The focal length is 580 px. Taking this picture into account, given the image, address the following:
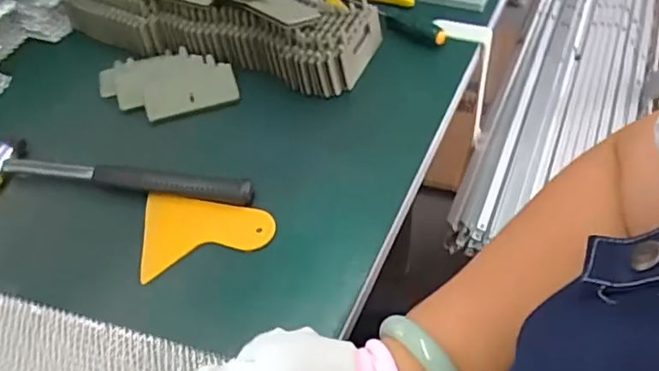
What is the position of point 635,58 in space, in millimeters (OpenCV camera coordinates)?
(420, -174, 793)

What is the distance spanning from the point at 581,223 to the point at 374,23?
0.289 metres

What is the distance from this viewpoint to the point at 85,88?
1.903ft

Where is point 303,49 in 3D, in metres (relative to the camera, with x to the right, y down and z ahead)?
(-0.023, -0.121, 0.511)

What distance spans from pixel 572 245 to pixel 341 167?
27.2 cm

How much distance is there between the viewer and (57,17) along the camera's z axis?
0.611 m

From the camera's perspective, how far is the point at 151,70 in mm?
541

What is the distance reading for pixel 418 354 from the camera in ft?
1.066

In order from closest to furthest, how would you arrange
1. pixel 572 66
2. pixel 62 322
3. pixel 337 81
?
pixel 62 322 → pixel 337 81 → pixel 572 66

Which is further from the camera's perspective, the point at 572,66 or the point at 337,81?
the point at 572,66

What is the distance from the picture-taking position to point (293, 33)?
1.697ft

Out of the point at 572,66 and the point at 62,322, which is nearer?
the point at 62,322

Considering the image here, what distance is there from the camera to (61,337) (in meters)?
0.389

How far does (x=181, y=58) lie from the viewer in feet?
1.816

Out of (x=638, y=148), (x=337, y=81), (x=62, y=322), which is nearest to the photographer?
(x=638, y=148)

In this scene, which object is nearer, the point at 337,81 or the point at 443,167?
the point at 337,81

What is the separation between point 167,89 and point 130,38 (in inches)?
3.74

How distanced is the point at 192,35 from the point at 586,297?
1.431 feet

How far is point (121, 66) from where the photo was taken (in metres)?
0.569

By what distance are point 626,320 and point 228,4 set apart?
0.439 metres

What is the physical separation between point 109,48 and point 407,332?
45.2 cm

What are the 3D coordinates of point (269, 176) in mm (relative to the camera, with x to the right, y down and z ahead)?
(-60, -9, 571)

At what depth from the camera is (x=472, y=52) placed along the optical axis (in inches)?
22.60
